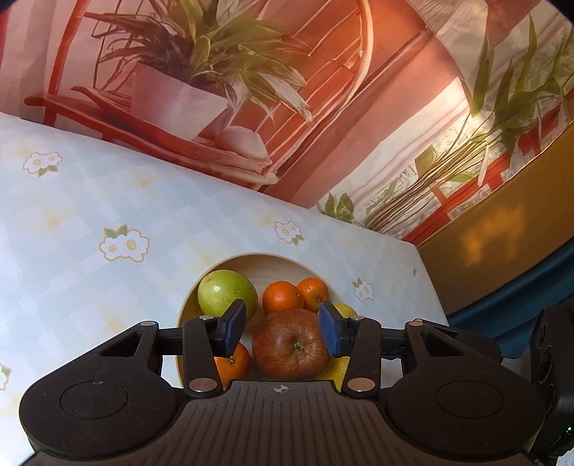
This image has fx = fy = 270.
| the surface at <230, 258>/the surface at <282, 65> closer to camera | the surface at <230, 258> |
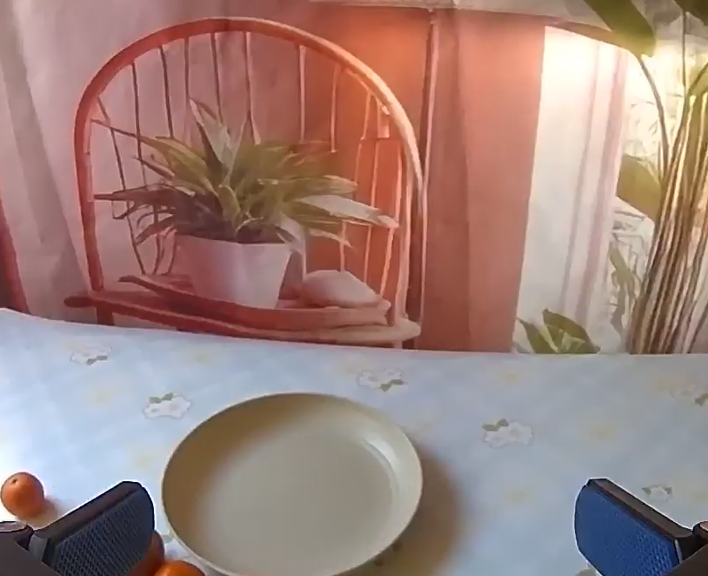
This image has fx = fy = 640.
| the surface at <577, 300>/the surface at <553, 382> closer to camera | the surface at <553, 382> |
